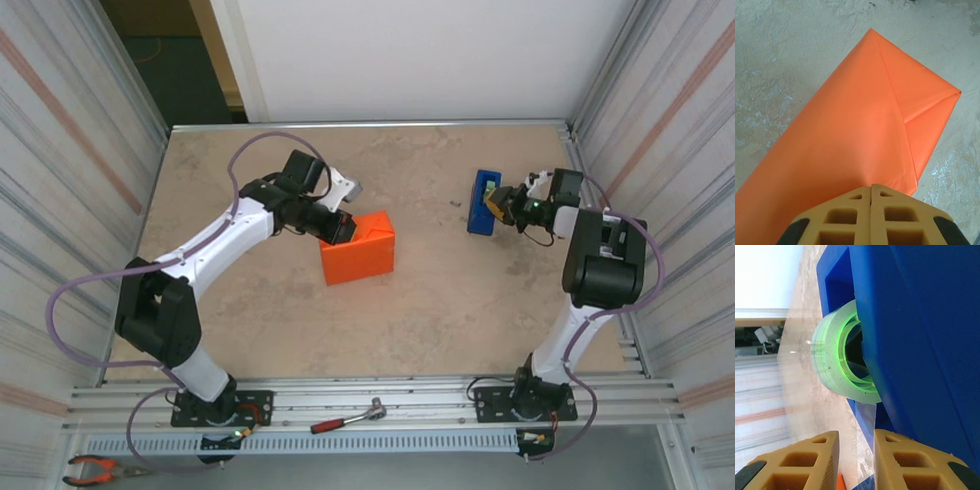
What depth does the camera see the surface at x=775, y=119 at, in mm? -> 227
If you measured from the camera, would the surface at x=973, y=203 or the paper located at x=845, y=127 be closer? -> paper located at x=845, y=127
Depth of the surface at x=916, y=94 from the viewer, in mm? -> 104
